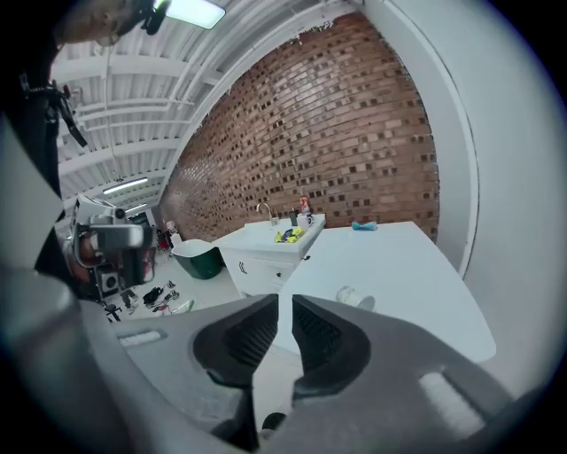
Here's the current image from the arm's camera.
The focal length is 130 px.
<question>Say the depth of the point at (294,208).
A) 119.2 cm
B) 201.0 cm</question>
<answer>A</answer>
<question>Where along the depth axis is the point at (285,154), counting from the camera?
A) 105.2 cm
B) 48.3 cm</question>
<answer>A</answer>
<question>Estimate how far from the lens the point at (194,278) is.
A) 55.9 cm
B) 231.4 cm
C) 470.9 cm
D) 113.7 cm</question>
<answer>B</answer>
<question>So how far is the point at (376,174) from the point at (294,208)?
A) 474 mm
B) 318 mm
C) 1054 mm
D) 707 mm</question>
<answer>D</answer>
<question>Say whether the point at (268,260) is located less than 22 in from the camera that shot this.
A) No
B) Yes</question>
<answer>A</answer>
